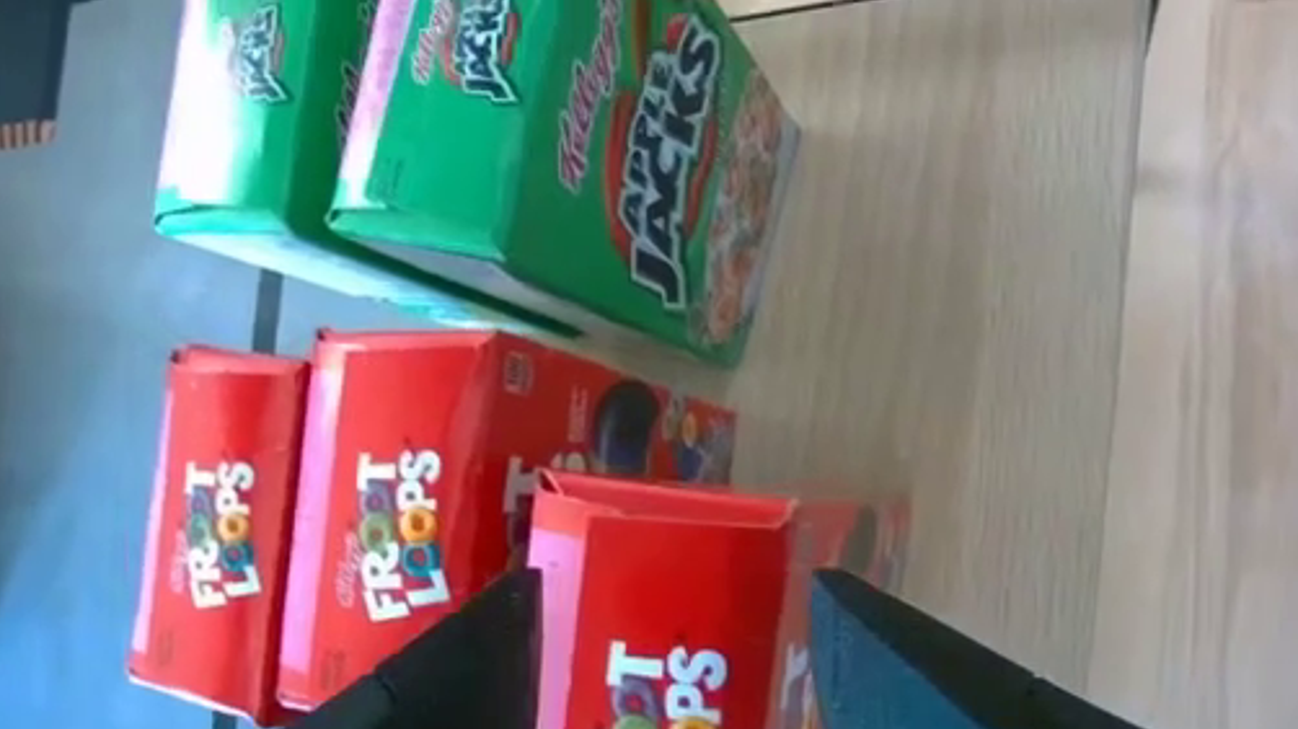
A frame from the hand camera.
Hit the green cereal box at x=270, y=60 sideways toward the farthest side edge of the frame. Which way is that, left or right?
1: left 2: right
2
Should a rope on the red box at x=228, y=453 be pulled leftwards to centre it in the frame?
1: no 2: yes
1
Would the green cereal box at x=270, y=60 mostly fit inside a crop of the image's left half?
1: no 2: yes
2
